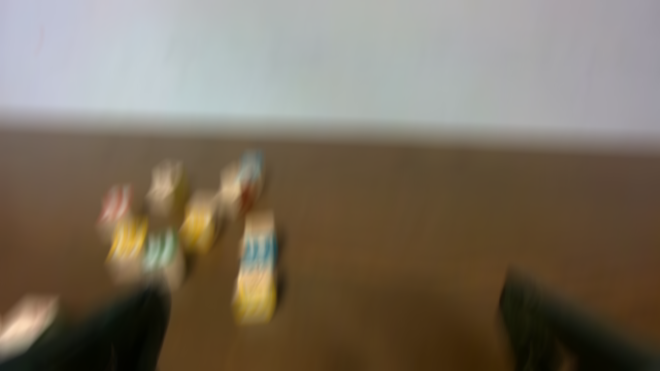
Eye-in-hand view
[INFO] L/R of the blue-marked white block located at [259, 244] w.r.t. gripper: left
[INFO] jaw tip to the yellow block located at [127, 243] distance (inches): 11.9
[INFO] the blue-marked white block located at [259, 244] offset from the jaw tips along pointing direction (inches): 7.8
